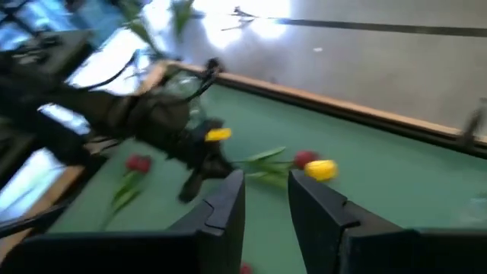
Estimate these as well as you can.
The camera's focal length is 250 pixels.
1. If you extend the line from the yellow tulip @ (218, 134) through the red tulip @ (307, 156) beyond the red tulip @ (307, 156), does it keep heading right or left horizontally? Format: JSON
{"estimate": "right"}
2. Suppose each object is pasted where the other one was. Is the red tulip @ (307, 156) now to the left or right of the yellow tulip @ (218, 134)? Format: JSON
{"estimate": "left"}
